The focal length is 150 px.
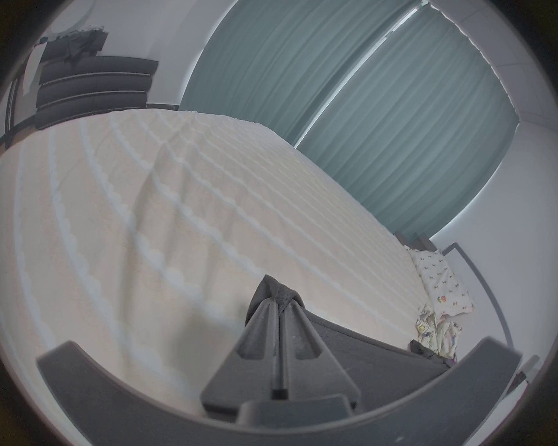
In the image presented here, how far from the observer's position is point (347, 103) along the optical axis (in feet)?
3.273

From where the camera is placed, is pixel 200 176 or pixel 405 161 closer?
pixel 200 176

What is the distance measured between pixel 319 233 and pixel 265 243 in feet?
0.573

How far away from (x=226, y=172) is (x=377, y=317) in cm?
48.5

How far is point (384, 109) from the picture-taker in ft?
2.998

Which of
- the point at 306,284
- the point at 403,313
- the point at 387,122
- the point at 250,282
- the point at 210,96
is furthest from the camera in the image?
the point at 210,96

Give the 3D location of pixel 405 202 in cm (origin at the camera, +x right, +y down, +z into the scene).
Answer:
(129.2, -20.7, 124.6)

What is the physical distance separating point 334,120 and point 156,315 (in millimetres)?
1527

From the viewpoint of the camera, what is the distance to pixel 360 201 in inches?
54.98

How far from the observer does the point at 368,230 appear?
27.46 inches

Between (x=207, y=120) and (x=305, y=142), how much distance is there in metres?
1.031

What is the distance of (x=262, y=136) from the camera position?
744 mm

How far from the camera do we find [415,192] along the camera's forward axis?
1164 mm

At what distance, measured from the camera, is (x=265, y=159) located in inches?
20.21

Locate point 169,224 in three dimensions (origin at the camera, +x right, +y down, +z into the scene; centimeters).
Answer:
(-13.9, 0.1, 16.8)

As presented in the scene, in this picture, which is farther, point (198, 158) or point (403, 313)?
point (403, 313)

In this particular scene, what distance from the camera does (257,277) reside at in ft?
0.645

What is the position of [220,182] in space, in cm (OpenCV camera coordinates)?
(-11.6, -8.2, 28.6)

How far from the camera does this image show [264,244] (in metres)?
0.244

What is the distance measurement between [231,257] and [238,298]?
5.4 centimetres

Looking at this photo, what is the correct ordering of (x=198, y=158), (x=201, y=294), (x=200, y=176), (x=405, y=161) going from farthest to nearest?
(x=405, y=161) > (x=198, y=158) > (x=200, y=176) > (x=201, y=294)

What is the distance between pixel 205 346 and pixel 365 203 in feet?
5.326

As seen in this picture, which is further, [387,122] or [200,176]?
[387,122]
